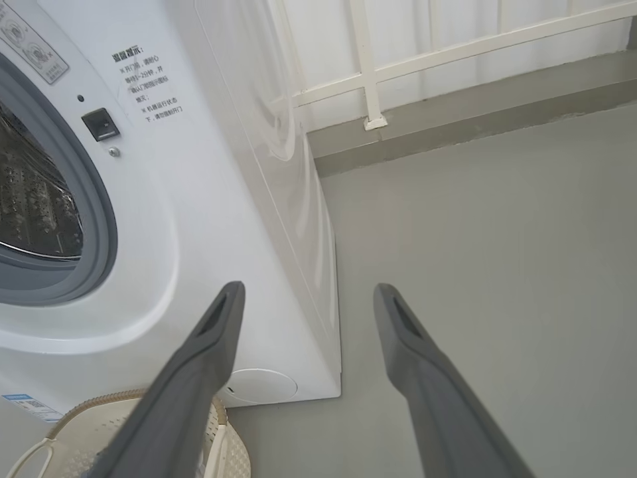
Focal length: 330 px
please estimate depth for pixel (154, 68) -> Roughly 20.0 centimetres
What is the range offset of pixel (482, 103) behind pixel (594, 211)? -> Roughly 34.9 centimetres
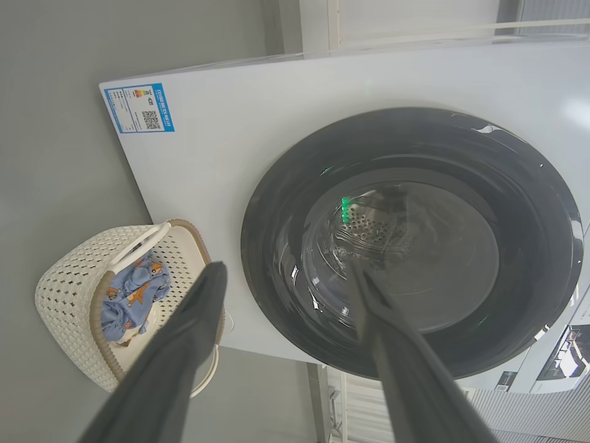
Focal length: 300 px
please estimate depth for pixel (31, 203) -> Roughly 36.6 centimetres
